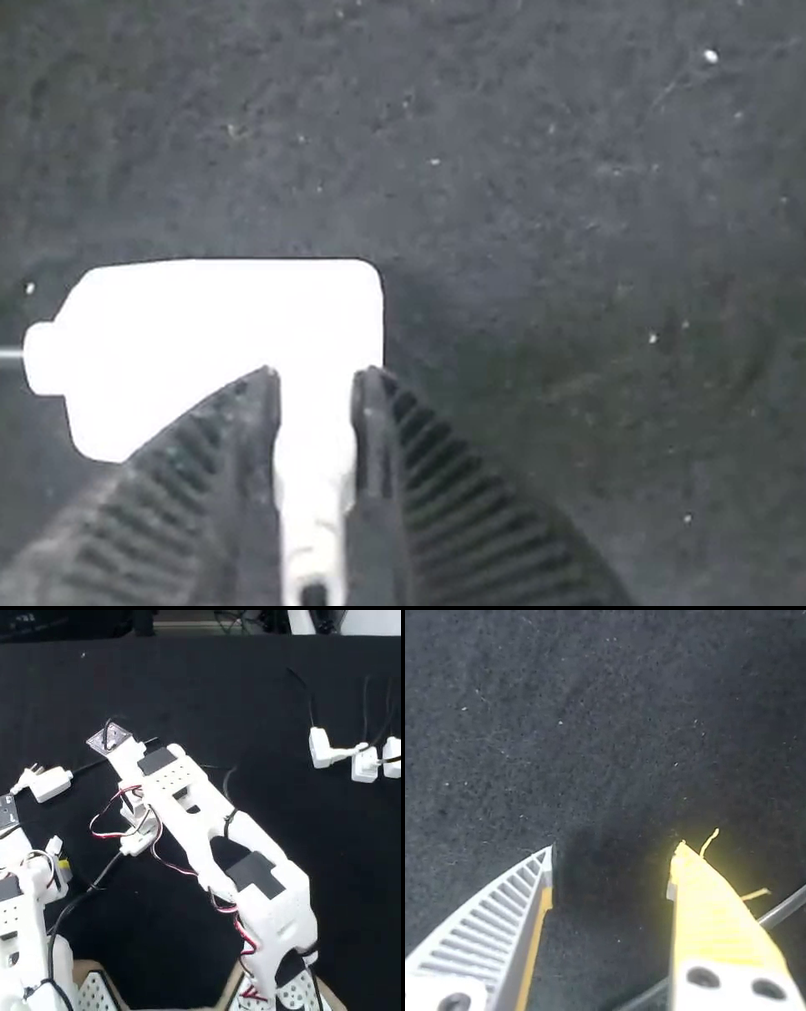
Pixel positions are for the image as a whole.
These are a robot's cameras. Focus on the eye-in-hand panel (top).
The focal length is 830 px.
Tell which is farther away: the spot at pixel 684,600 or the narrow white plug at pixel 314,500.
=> spot at pixel 684,600
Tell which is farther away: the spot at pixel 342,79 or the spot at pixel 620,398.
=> spot at pixel 620,398
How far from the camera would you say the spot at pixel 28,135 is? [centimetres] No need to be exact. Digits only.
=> 11
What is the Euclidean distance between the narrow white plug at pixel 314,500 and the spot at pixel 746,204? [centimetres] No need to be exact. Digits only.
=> 7
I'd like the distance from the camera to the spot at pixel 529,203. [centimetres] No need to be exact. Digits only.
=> 11
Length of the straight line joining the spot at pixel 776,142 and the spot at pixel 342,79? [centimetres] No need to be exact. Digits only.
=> 6
